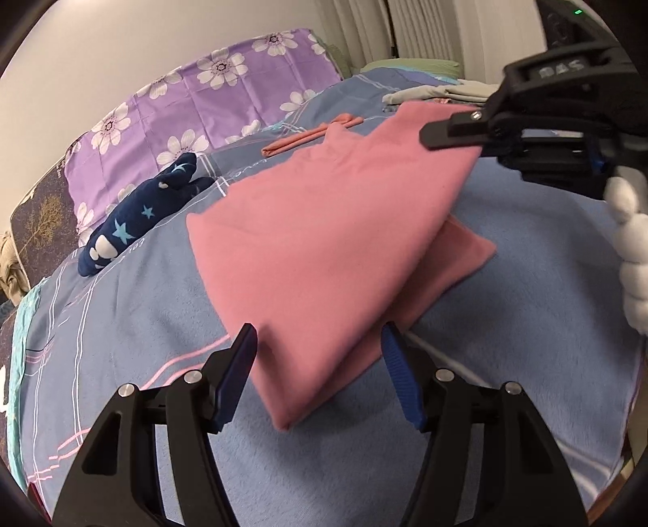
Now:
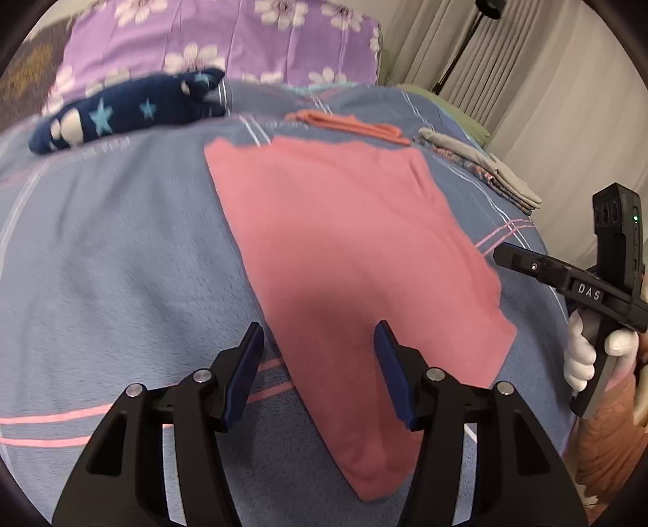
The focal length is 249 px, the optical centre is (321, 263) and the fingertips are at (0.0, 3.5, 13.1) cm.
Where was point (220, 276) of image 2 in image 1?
[199, 296]
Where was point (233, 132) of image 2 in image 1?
[208, 196]
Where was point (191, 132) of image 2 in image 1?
[182, 212]
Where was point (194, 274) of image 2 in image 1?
[188, 300]
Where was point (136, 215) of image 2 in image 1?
[154, 281]
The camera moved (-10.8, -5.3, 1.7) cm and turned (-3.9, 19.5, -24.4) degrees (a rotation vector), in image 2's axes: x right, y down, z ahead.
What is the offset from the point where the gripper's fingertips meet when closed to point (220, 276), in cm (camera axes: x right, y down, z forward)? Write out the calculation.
Match in image 1: (199, 296)
Lens distortion: too large to triangulate
Estimated depth ≈ 13.3 cm
Right of the camera ≈ -5.7 cm
Down from the camera ≈ 0.7 cm
Offset = (right, down, depth) - fingertips = (-5.7, 0.7, 13.3) - (0.0, 3.5, 13.1) = (-5.7, -2.8, 0.2) cm
Between the fingers? no
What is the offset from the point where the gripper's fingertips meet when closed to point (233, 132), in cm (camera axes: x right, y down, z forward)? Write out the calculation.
Match in image 1: (208, 196)
Lens distortion: significant, but it mostly cancels in the depth
With the camera's turn undone = (208, 196) rotated by (3.9, -19.5, 24.4) degrees = (136, 87)
Parallax in x = 136 - 233 = -97 px
Pixels from centre = 136 - 321 = -185 px
Depth = (focal length · move right - pixels from centre · move ahead) / parallax = (249 · (-10.8) - (-185) · 1.7) / (-97) = (-2689.2 - (-314.5)) / (-97) = -2374.7 / (-97) = 24.5 cm
Right of the camera ≈ -10.1 cm
Down from the camera ≈ -15.1 cm
Offset = (right, down, depth) - fingertips = (-10.1, -15.1, 24.5) - (0.0, 3.5, 13.1) = (-10.1, -18.6, 11.4) cm
Between the fingers? no
